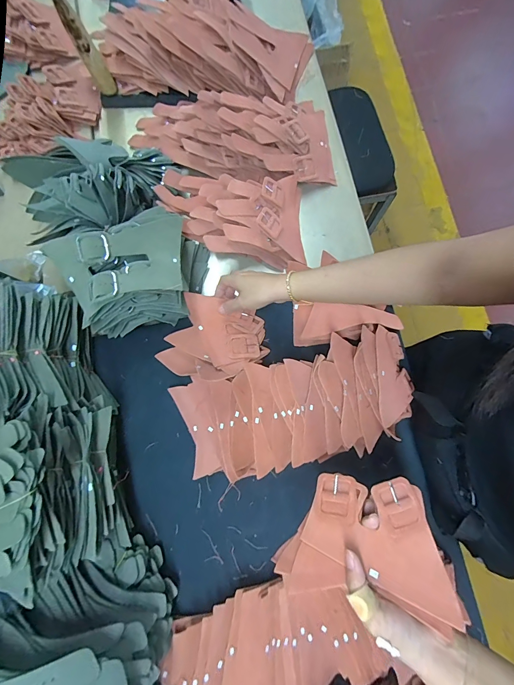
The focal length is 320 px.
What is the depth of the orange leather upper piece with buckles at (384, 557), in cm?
35.2
